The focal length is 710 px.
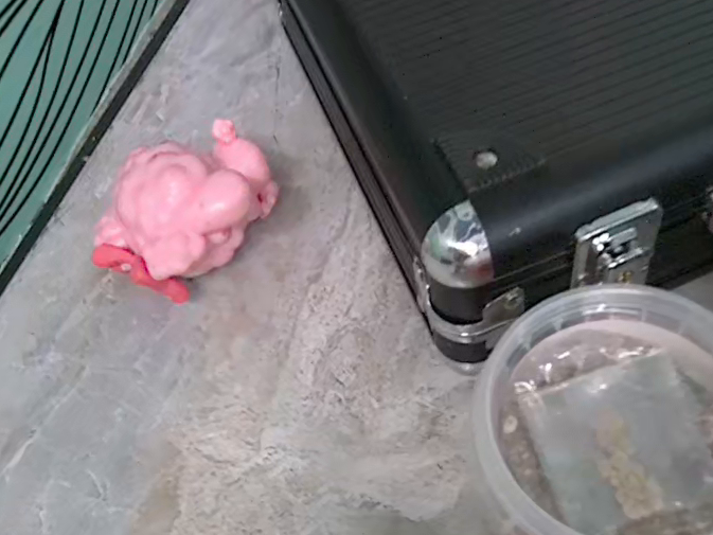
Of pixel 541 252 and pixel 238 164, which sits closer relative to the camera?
pixel 541 252

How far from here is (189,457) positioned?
23.7 cm

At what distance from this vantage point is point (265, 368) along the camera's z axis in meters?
0.25

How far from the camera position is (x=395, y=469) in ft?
0.72

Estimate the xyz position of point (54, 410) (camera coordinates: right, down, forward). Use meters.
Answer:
(-0.107, 0.050, 0.262)

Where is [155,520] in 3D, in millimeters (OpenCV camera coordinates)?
(-65, 77, 226)

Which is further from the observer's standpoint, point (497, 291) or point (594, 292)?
point (497, 291)

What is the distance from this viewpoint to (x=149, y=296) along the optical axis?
0.29 m

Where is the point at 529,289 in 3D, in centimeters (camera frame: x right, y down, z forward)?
(5.0, 0.7, 20.2)

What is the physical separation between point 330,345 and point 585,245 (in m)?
0.10

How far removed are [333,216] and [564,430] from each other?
160 millimetres

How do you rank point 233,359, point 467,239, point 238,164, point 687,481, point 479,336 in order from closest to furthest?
point 687,481
point 467,239
point 479,336
point 233,359
point 238,164

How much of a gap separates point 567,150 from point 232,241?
12.8 cm

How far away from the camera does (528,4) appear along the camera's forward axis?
246 mm

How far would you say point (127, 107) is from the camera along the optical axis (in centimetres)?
37.0

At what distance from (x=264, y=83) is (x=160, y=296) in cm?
12.2

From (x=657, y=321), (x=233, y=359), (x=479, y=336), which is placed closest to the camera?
(x=657, y=321)

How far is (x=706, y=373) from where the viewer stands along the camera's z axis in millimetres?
151

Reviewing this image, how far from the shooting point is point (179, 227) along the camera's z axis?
0.27 metres

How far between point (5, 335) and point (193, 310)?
7.4cm

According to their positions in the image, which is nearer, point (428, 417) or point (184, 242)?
point (428, 417)

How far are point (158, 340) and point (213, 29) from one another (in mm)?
182

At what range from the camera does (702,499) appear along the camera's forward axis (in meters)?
0.13
